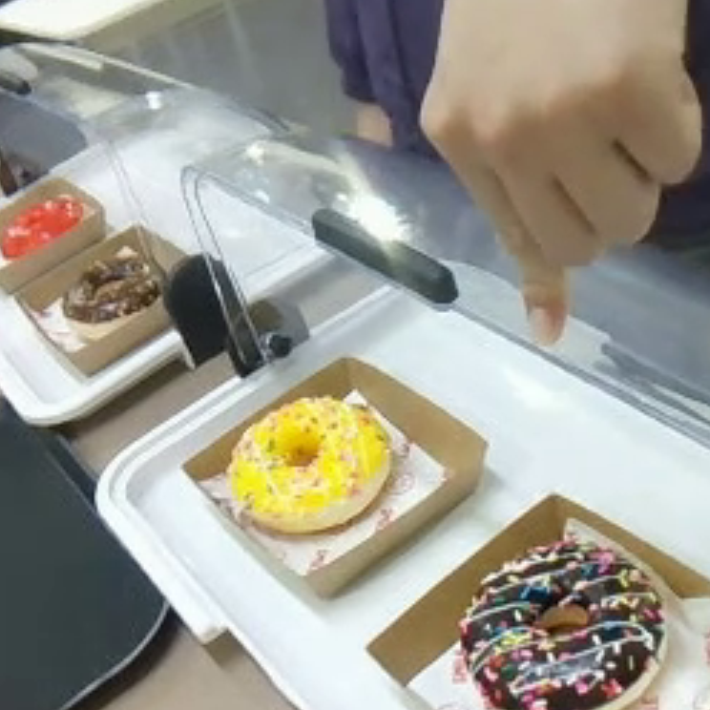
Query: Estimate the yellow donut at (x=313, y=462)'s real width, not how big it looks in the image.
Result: 9.0 centimetres
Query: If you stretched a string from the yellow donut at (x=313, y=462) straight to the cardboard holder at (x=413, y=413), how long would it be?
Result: 6.5 centimetres
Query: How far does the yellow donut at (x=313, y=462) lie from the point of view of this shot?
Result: 57.6 centimetres
